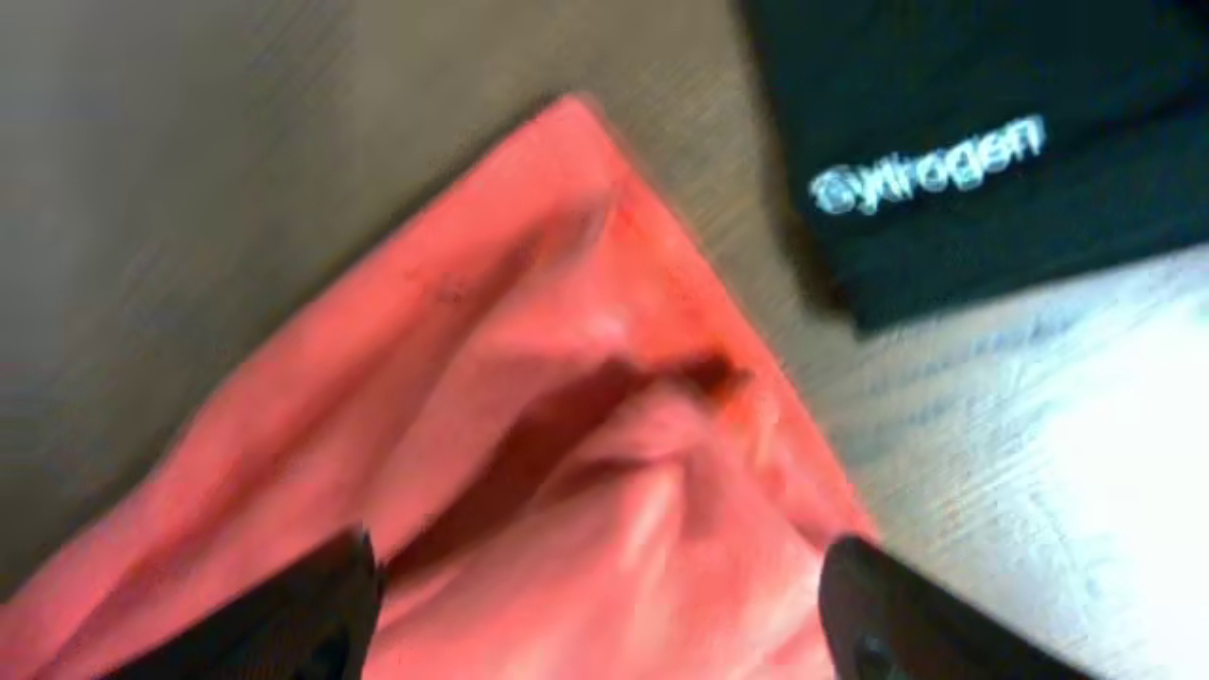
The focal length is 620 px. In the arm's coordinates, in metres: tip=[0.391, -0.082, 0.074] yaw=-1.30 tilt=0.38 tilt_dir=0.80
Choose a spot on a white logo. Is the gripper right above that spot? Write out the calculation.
White logo: at (851, 187)
Where the gripper would land: (642, 463)
Error right in the image ≈ 0.046 m
Error up in the image ≈ 0.066 m
Image right, in the arm's axes = (cos(yaw), sin(yaw)) = (cos(-1.30), sin(-1.30)) = (0.267, -0.964)
Image up, in the arm's axes = (-sin(yaw), cos(yaw)) = (0.964, 0.267)
Move = error right × image right + error up × image up = 0.046 × (0.267, -0.964) + 0.066 × (0.964, 0.267) = (0.076, -0.027) m
Target = tip + move = (0.391, -0.082) + (0.076, -0.027) = (0.467, -0.109) m
Distance to move = √(0.076² + (-0.027)²) = 0.081 m
Lined up (within 0.02 m)? 0.081 ≥ 0.02, so no
